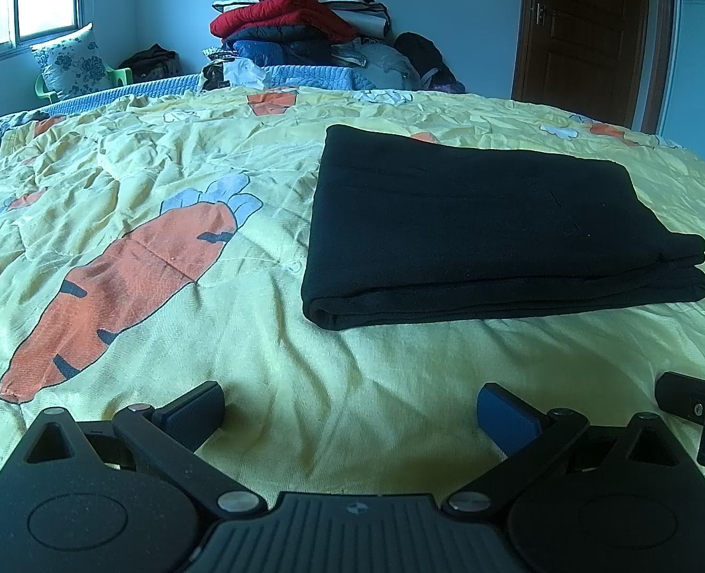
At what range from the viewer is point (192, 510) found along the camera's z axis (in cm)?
5.4

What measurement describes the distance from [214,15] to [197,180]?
2.526m

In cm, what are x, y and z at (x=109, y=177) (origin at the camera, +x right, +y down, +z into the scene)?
(-25.5, -11.5, 34.5)

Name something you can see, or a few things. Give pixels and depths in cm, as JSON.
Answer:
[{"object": "flowered pillow", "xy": [75, 65], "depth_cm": 146.5}, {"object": "yellow carrot-print bedspread", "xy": [148, 162], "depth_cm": 36.0}, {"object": "brown door", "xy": [587, 30], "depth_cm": 168.0}]

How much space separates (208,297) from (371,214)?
0.099 metres

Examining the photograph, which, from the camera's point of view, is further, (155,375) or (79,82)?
(79,82)

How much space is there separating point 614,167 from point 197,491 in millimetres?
372

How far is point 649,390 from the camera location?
0.469ft

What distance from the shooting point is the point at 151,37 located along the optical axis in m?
2.115

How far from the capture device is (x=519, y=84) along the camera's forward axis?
2022 mm

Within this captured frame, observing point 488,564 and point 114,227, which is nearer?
point 488,564

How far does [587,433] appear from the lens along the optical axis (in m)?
0.082

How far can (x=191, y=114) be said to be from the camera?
20.87 inches

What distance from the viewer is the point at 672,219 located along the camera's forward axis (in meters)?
0.286

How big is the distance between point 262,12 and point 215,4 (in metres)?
0.538

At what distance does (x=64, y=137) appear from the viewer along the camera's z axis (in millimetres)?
449

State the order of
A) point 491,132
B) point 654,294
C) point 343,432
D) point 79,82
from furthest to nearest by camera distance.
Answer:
point 79,82
point 491,132
point 654,294
point 343,432

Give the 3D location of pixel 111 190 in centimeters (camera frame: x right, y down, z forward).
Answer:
(-22.6, -9.1, 31.2)
